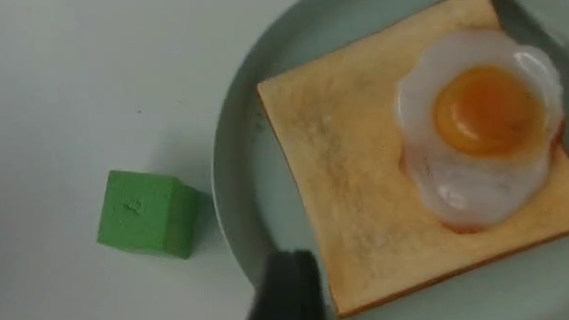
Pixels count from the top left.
### Check whether the width of the green cube at 148,212 is under 9 cm. Return a boolean.
true

